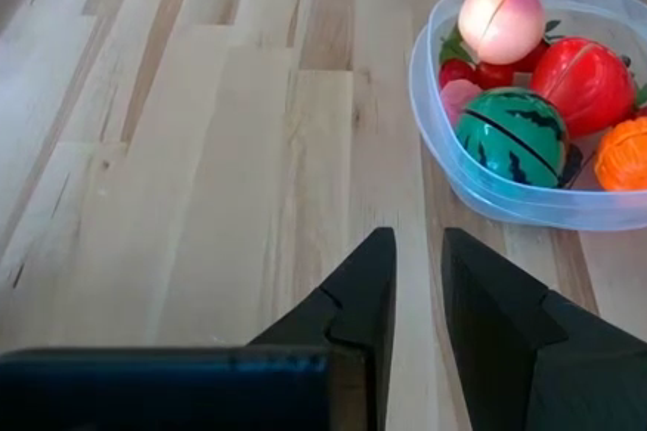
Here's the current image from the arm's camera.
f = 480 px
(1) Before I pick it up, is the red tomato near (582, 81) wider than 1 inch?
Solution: yes
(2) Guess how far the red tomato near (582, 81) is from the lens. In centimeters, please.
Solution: approximately 25.3 centimeters
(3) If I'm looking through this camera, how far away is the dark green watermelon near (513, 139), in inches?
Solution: approximately 9.3 inches
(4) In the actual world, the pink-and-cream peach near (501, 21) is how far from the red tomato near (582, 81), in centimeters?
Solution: approximately 6.4 centimeters
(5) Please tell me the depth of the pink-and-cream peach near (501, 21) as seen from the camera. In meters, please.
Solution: approximately 0.285 meters
